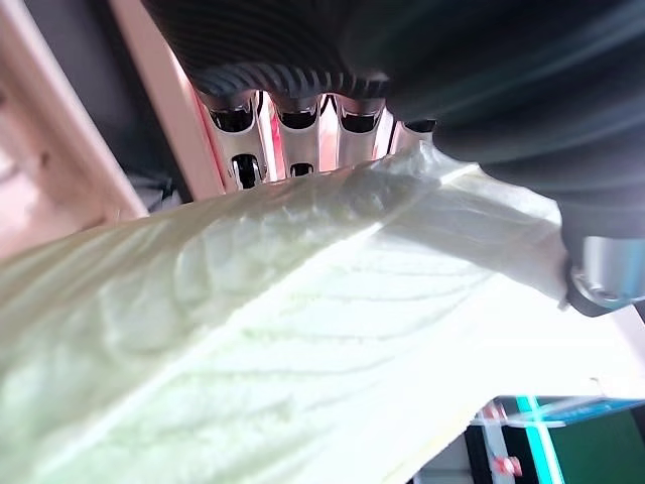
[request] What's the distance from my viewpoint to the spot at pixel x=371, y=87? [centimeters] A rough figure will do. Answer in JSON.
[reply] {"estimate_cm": 8}
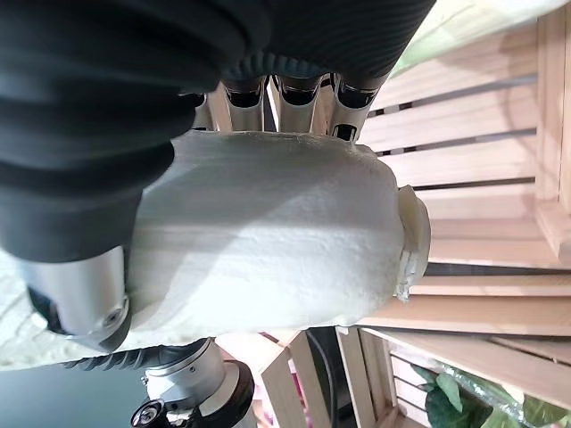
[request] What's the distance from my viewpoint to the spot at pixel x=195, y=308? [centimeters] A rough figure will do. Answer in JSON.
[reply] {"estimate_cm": 10}
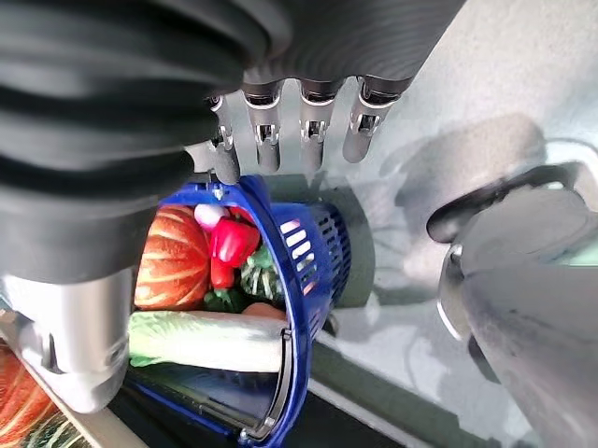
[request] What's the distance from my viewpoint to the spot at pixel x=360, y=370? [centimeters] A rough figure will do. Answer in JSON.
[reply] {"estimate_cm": 67}
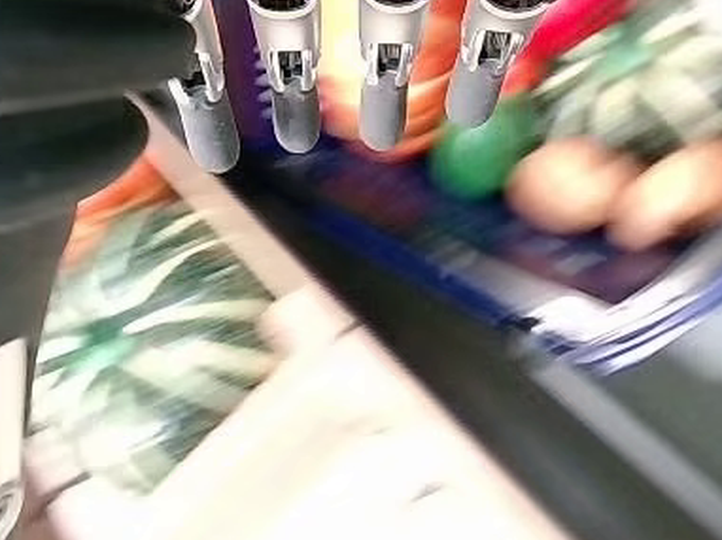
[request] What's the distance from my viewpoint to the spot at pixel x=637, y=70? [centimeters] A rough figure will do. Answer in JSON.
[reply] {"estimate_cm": 44}
